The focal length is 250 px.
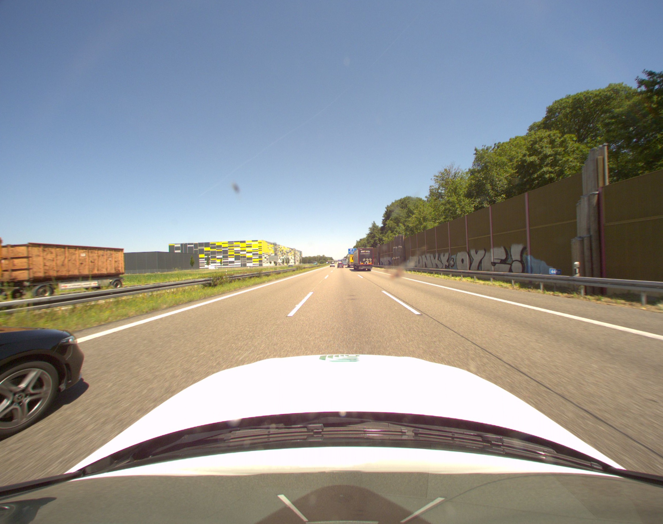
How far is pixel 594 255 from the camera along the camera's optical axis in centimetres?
1083

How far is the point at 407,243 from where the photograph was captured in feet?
153

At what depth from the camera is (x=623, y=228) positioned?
9918mm

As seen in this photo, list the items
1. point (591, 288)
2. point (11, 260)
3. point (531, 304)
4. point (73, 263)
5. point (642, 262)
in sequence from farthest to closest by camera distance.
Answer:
point (73, 263)
point (11, 260)
point (591, 288)
point (642, 262)
point (531, 304)

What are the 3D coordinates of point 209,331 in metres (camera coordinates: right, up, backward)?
(-2.99, -1.65, -5.85)

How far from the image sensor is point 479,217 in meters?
22.6

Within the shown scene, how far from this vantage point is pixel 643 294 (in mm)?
9320

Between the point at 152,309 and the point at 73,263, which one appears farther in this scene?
the point at 73,263

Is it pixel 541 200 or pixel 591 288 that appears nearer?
pixel 591 288

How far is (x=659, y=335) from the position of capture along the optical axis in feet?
15.5

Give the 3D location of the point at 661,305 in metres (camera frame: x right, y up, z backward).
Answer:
(9.24, -1.26, -7.04)

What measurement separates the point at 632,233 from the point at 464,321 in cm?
932

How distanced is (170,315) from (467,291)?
12.4 m

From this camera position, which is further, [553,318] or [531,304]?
[531,304]

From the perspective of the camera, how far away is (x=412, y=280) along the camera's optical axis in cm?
1996

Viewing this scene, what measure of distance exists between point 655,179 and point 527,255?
866 cm

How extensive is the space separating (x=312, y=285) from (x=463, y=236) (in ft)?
57.7

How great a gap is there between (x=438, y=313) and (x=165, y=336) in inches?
274

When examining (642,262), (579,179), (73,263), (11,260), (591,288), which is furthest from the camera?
(73,263)

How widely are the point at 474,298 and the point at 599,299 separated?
4144mm

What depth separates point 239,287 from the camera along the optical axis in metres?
16.3

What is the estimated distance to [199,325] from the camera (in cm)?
641

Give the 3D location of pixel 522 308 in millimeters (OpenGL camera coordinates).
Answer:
(5830, -1486, -7754)
